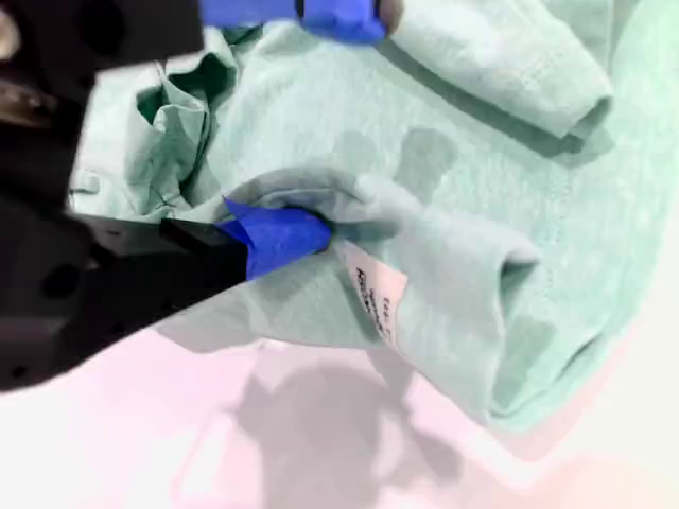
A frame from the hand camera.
Which is closest to the camera between pixel (166, 399) and pixel (612, 403)?
Options: pixel (166, 399) | pixel (612, 403)
Answer: pixel (612, 403)
Tell me if pixel (137, 493) is beyond 300 millimeters from the camera.
Options: No | Yes
Answer: No
Say which is nearer to the lens: pixel (241, 468) or pixel (25, 474).
Options: pixel (25, 474) | pixel (241, 468)
Answer: pixel (241, 468)
I'm checking: pixel (340, 452) further than 300 millimeters from the camera?
Options: No | Yes
Answer: No
Distance of pixel (114, 459) from the lens?
Options: 284 millimeters | 65 millimeters | 174 millimeters | 106 millimeters
Answer: 174 millimeters
